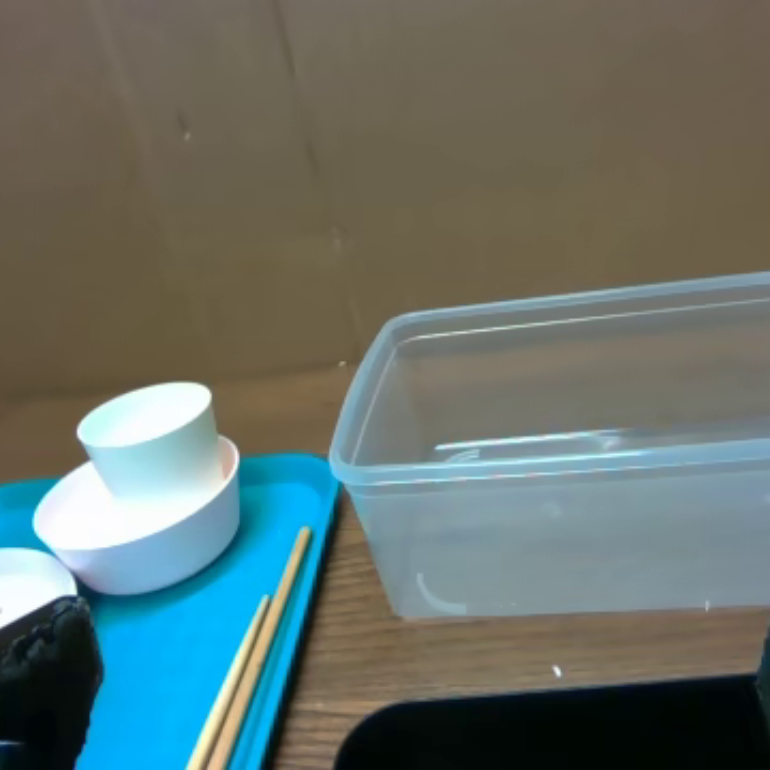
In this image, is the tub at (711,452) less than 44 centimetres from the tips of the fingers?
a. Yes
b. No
a.
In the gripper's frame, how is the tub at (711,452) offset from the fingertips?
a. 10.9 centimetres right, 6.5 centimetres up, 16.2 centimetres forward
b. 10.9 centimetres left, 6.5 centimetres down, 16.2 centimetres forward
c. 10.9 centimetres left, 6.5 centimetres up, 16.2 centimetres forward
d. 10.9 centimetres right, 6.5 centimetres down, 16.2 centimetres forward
d.
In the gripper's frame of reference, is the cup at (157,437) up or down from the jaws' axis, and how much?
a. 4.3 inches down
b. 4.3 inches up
a.
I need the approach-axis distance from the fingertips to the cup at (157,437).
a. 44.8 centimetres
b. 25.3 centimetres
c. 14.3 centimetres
b.
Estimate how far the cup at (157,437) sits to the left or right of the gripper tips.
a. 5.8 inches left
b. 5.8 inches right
a.
